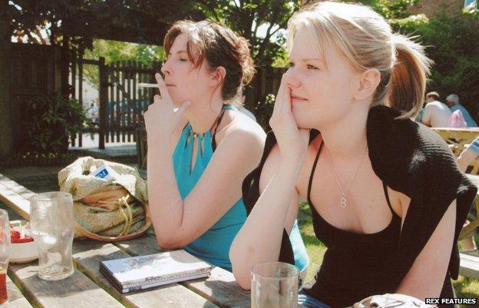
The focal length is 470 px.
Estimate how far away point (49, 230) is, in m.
1.496
